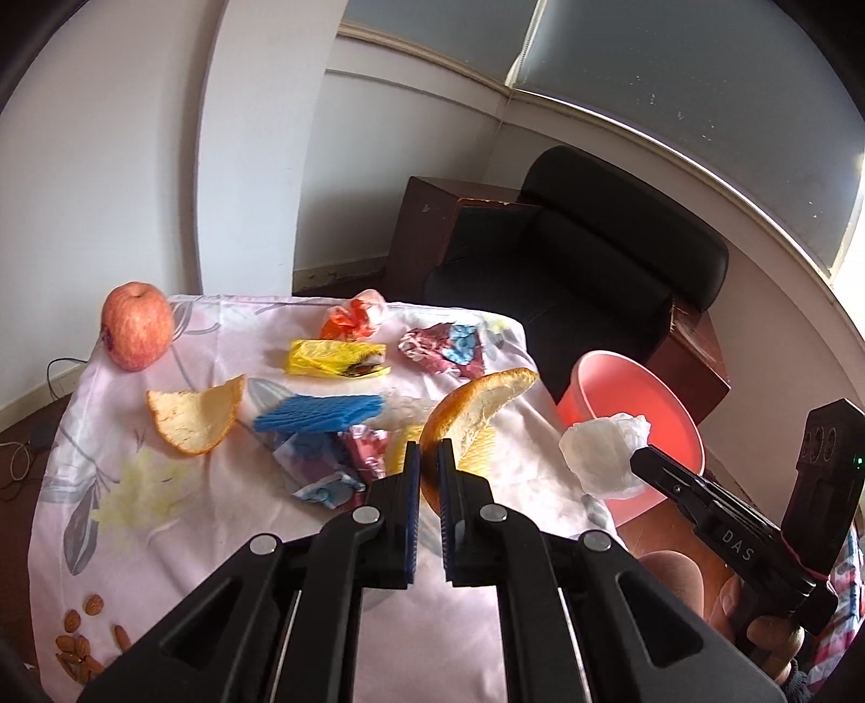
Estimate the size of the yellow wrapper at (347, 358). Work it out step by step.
Physical size ≈ 9.1 cm
Opposite edges: (287, 357), (384, 360)
Apparent size = √((384 − 287)² + (360 − 357)²) = 97 px
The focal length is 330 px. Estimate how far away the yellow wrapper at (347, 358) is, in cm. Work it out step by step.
Depth = focal length × physical size ÷ apparent size = 330 × 9.1 ÷ 97 = 31.0 cm
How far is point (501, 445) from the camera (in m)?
0.304
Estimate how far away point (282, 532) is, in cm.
19.1
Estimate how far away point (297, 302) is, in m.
0.342
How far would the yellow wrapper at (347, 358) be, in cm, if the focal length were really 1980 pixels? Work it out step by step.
Depth = focal length × physical size ÷ apparent size = 1980 × 9.1 ÷ 97 = 185.8 cm
